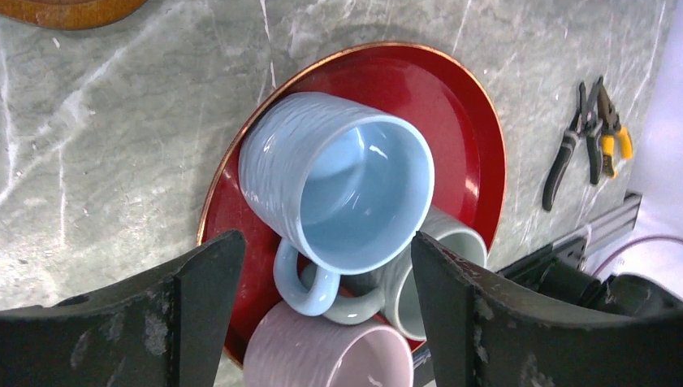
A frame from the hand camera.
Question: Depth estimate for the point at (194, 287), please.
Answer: 9.9 cm

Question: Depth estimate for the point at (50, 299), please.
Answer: 20.5 cm

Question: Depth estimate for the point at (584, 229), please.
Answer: 54.9 cm

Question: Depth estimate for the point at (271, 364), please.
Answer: 23.5 cm

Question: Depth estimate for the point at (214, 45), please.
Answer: 20.9 cm

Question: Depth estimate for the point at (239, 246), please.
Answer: 14.1 cm

